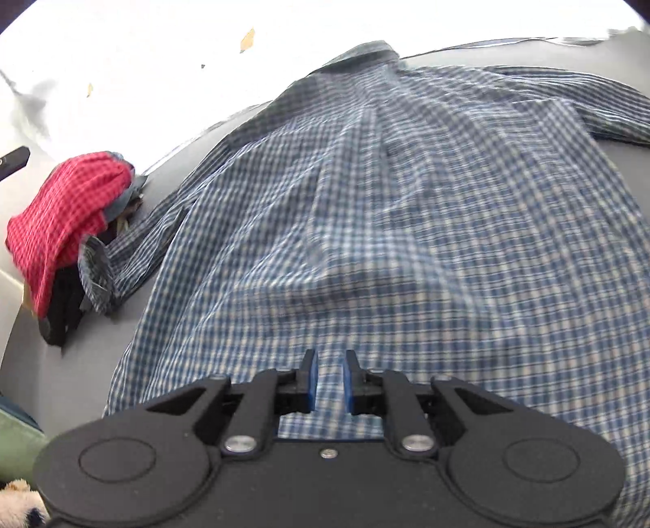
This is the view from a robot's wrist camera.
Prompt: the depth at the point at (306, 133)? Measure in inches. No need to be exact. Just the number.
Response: 15

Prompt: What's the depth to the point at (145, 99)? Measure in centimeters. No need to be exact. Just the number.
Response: 53

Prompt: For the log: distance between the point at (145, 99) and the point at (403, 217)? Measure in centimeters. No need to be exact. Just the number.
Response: 69

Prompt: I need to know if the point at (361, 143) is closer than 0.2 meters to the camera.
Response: no

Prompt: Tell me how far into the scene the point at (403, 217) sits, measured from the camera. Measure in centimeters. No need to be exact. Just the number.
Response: 26

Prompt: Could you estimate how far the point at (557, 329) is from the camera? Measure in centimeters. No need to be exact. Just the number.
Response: 16

